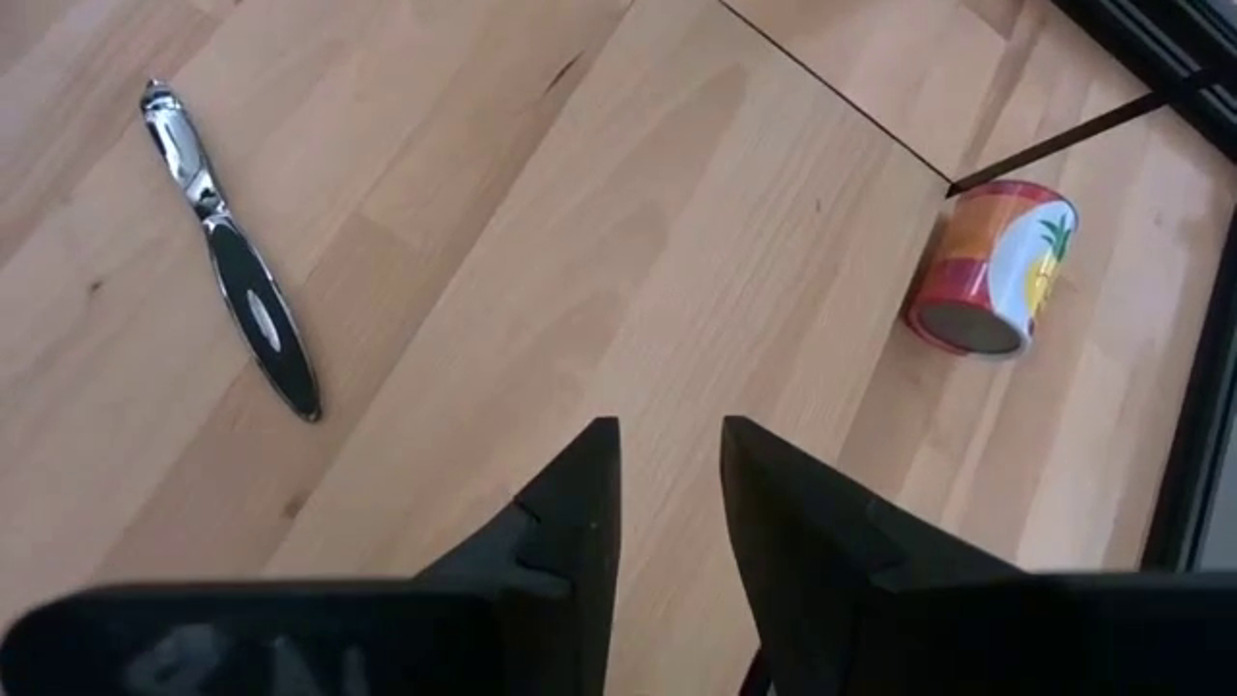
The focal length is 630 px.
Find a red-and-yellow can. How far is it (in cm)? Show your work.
Pixel: (986, 273)
Endpoints: (956, 351), (1025, 183)
Apparent size = sqrt((1025 - 956)^2 + (351 - 183)^2) = 182 px
Real size ≈ 10.0 cm
Distance = focal length * real size / apparent size = 630 * 10.0 / 182 = 34.6 cm
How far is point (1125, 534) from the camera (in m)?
0.411
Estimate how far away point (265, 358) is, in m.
0.263
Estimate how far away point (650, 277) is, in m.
0.284
